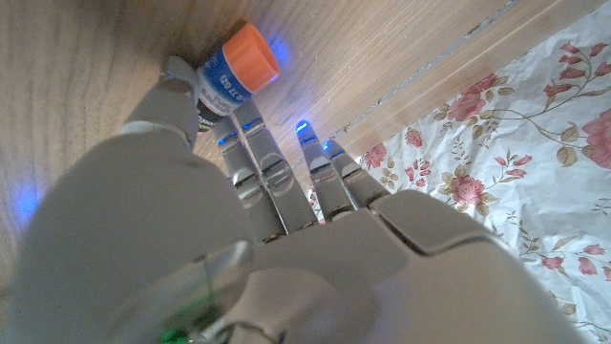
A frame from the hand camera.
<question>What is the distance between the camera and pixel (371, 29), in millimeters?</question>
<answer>156 mm</answer>
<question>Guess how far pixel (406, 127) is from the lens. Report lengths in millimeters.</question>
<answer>511 mm</answer>
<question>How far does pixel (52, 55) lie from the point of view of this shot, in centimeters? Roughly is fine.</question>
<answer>9 cm</answer>
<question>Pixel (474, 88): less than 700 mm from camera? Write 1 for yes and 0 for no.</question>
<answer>1</answer>
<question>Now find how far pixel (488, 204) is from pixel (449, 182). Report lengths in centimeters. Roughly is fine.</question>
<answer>7 cm</answer>
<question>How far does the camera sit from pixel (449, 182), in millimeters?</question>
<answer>450 mm</answer>
